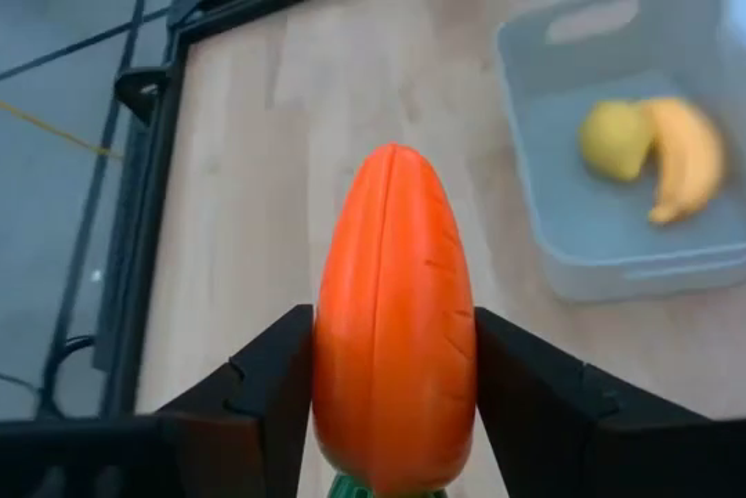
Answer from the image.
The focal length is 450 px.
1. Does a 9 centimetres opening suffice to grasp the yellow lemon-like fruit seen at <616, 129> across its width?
Yes.
